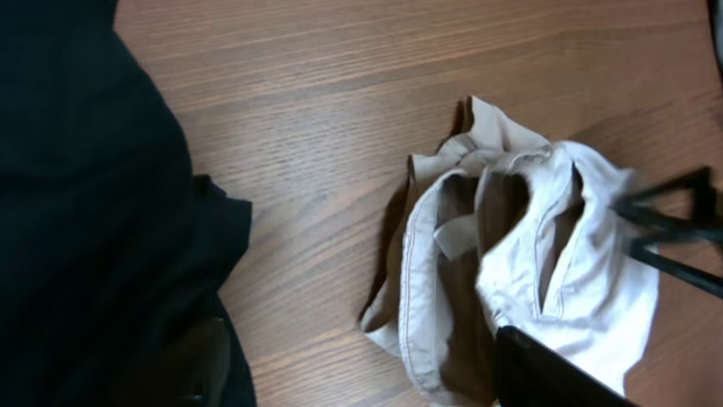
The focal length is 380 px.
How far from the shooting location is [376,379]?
35.0 centimetres

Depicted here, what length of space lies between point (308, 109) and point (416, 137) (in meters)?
0.103

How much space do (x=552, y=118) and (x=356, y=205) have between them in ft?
0.775

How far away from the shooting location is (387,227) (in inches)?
13.73

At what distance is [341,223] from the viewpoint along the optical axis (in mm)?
335

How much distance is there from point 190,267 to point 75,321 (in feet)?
0.286

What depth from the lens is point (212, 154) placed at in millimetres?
301

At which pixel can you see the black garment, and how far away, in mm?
(69, 204), 261 mm

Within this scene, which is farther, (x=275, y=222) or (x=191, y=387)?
(x=275, y=222)

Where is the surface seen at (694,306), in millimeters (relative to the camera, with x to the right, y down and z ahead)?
(428, 132, 479)

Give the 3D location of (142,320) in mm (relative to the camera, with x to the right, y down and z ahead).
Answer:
(-147, 78, 253)

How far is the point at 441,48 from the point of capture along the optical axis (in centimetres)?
36.0

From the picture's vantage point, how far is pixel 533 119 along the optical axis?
1.293ft

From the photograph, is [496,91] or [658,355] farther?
[658,355]

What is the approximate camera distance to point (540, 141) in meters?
0.396

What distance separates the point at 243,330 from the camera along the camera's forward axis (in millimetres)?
312

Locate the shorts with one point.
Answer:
(537,251)

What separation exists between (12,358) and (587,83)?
0.564 metres

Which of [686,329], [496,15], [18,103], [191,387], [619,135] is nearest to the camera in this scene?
[191,387]
